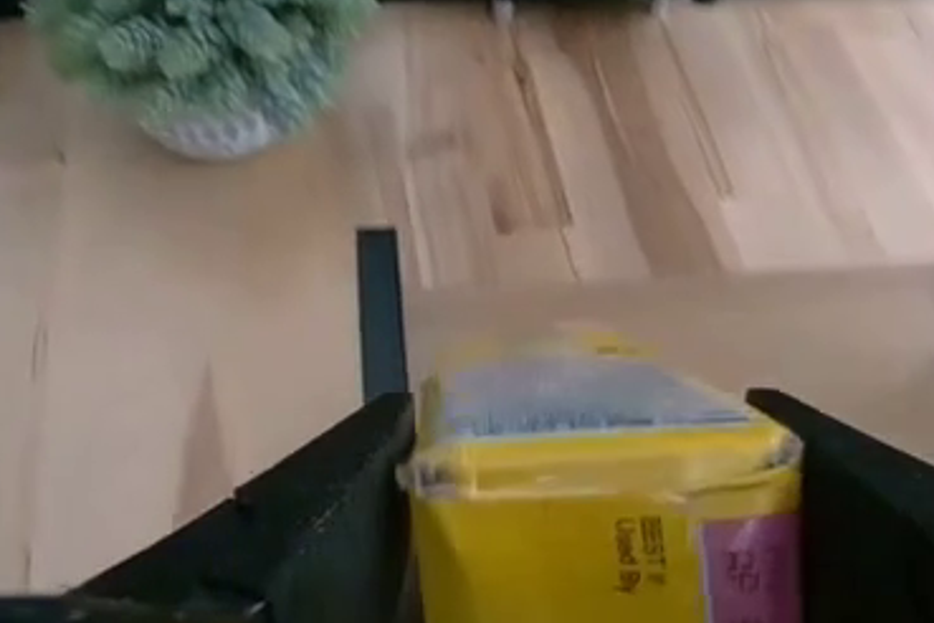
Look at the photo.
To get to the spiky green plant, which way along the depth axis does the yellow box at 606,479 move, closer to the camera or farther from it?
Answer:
farther
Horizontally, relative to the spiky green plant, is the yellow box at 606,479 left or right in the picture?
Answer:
right
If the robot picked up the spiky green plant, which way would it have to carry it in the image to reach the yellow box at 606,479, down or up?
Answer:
down
